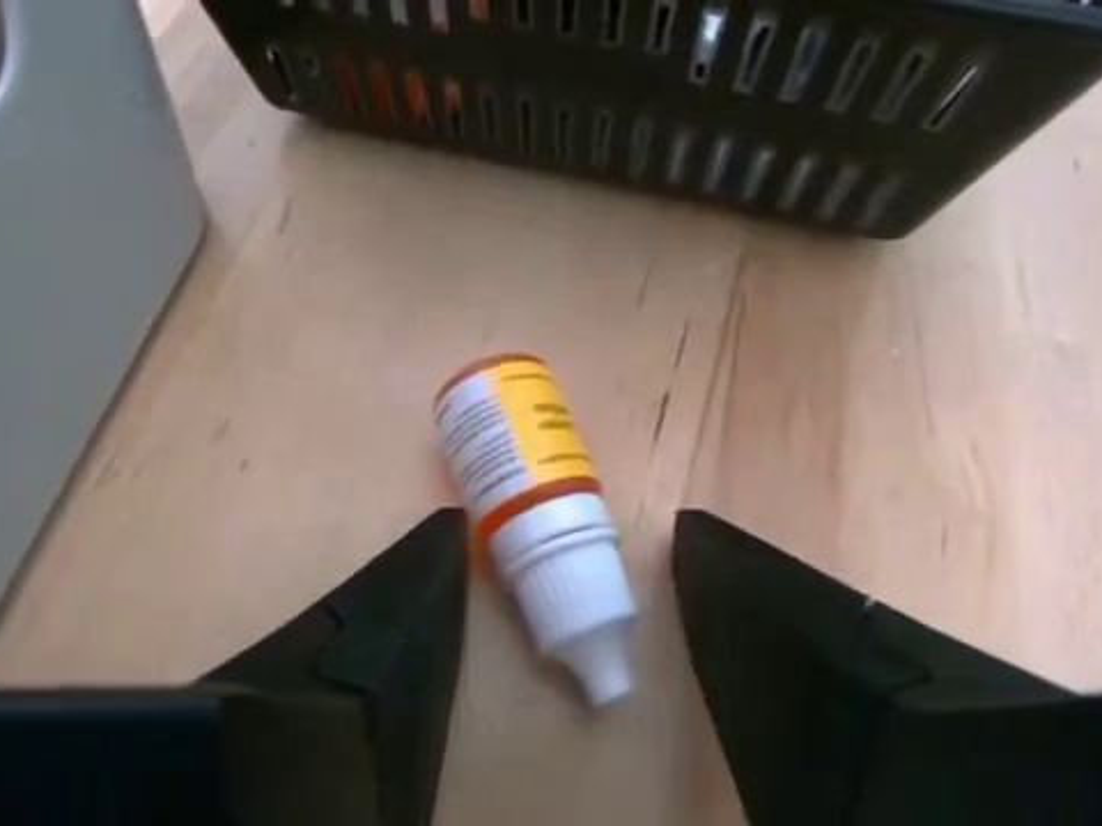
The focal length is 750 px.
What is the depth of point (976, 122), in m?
0.107
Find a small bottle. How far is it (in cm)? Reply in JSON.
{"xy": [517, 457], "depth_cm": 10.2}
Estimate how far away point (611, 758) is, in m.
0.098
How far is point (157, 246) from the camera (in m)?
0.126
